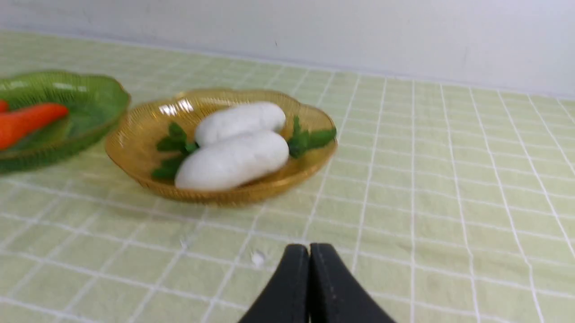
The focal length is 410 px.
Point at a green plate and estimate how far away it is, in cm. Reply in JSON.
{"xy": [92, 94], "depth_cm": 55.8}
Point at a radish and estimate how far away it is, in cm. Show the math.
Location: (258, 115)
Opposite edges: (195, 130), (284, 113)
Size in the image = sqrt((284 - 195)^2 + (130 - 113)^2) = 91 px
Real size ≈ 11.4 cm
Distance from the camera = focal length * real size / size in the image = 410 * 11.4 / 91 = 51.4 cm
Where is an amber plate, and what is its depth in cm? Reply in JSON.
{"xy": [130, 141], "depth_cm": 46.4}
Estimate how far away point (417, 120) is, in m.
0.607
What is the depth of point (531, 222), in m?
0.411
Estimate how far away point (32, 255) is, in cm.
33.8
